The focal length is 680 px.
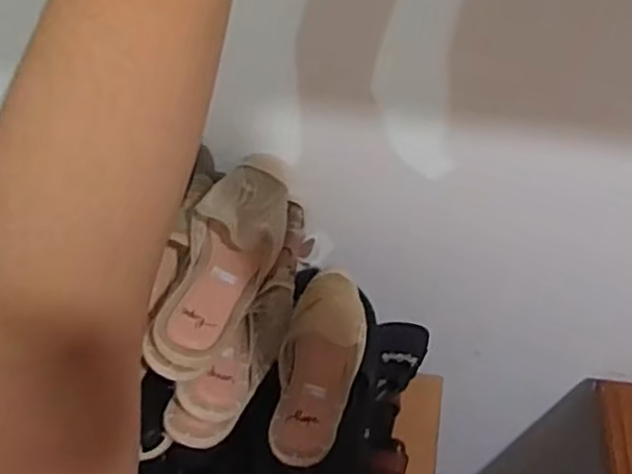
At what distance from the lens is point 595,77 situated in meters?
0.631

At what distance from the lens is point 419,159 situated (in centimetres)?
73.0

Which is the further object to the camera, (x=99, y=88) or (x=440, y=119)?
(x=440, y=119)

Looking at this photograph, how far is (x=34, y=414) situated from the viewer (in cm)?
24.7

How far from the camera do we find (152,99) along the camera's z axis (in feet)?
0.752

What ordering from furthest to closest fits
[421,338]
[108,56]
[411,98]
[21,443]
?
[421,338] > [411,98] > [21,443] > [108,56]

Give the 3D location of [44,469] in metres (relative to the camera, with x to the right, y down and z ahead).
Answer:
(-0.095, 0.081, 0.246)

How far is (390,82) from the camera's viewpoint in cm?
67.7

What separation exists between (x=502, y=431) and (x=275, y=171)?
1.779 ft

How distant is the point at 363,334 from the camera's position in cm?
74.0

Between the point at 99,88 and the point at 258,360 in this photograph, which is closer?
the point at 99,88

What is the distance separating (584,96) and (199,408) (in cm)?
46.3

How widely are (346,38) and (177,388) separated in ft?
1.198

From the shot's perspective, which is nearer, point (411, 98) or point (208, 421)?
point (208, 421)

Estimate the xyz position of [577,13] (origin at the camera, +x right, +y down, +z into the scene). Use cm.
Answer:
(23.2, -19.9, 59.4)

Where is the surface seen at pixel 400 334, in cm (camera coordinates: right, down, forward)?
(11.2, 13.0, 90.2)

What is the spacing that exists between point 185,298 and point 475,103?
0.337 m

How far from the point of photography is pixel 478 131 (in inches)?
27.15

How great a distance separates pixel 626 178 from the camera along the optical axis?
70.0 cm

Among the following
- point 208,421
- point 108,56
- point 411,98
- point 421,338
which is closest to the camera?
point 108,56

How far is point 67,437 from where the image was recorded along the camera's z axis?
0.823 ft

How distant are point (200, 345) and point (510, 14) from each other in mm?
405

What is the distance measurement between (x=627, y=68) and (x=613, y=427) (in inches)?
18.30
